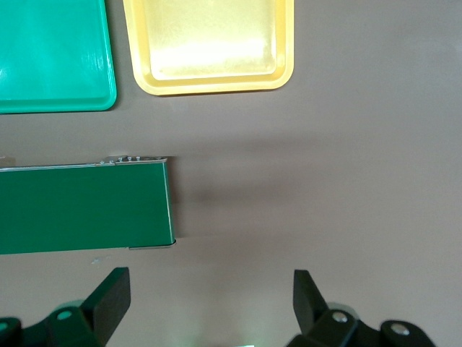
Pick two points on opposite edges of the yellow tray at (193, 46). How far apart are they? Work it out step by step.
Physical size ≈ 26.5 cm
Edges: (130, 47), (293, 47)
Size in the image = 293 - 130 = 163 px
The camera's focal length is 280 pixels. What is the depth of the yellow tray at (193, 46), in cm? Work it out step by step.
Depth = focal length * physical size / size in the image = 280 * 26.5 / 163 = 45.5 cm
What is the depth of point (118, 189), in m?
0.466
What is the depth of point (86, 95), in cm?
48.6
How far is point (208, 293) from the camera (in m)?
0.610
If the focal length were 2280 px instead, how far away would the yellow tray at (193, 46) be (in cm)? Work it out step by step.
Depth = focal length * physical size / size in the image = 2280 * 26.5 / 163 = 370.7 cm
